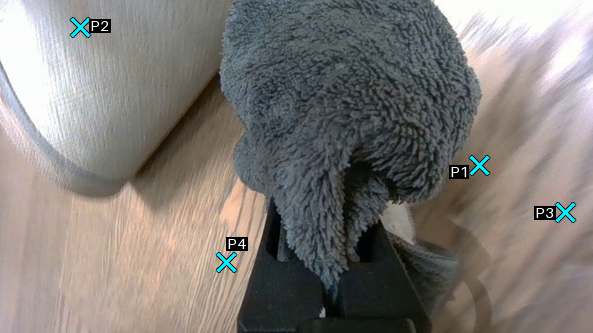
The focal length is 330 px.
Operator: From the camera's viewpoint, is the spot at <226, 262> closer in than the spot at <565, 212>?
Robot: No
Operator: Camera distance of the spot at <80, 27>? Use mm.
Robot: 183 mm
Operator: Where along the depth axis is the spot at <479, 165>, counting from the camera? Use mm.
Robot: 219 mm
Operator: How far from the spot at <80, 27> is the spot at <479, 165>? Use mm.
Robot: 254 mm
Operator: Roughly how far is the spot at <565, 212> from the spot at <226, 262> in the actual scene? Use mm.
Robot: 257 mm
